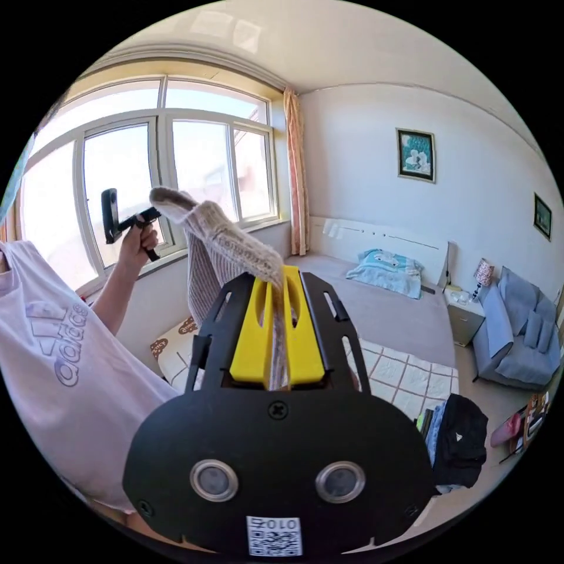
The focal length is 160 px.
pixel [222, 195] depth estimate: 1.69 m
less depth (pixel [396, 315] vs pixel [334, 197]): Pixel [396, 315]
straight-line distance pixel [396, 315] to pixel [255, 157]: 2.70 m
